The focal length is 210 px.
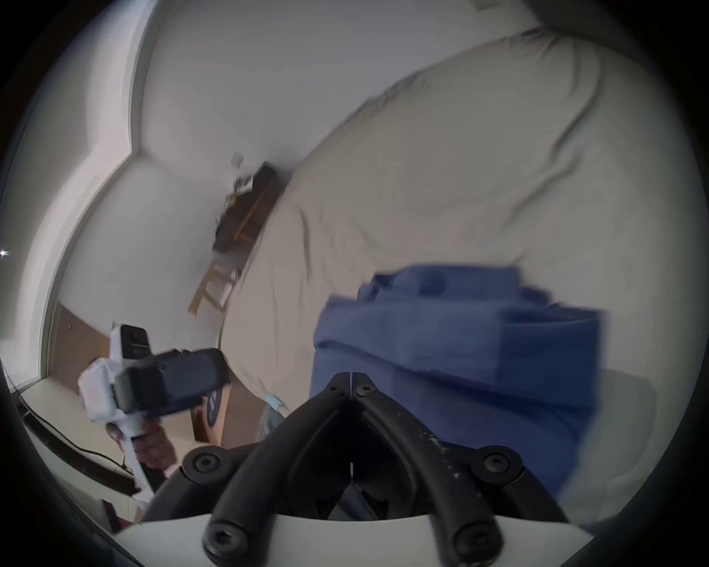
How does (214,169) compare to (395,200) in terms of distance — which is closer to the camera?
(395,200)

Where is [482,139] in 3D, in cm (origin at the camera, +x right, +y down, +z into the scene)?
(19.1, -21.7, 22.7)

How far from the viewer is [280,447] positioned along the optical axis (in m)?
0.049

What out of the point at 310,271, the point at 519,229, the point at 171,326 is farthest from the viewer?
the point at 171,326

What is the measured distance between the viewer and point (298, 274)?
44.9 cm

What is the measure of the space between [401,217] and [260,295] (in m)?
0.500

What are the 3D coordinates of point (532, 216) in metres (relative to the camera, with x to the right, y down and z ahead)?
(0.170, -0.065, 0.147)

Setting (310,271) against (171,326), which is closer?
(310,271)

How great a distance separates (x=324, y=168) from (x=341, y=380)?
850mm

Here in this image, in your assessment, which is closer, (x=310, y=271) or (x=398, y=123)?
(x=310, y=271)

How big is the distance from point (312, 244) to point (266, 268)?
0.290 m

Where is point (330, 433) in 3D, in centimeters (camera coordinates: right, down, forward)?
(-0.9, 5.7, 6.7)

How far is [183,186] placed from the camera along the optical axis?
1693 mm

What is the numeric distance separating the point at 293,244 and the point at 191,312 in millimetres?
1416

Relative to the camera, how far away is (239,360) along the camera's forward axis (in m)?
0.534

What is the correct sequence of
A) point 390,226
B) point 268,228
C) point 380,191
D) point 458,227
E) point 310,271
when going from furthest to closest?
point 268,228, point 310,271, point 380,191, point 390,226, point 458,227

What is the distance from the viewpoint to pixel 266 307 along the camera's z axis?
523 millimetres

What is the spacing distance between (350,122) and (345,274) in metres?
1.062

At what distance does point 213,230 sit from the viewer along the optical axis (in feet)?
6.432

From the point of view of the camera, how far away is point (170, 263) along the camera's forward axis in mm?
1582

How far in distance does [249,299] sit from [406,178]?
0.636 m

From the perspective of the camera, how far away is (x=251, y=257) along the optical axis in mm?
1004

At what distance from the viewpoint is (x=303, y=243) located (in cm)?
51.1
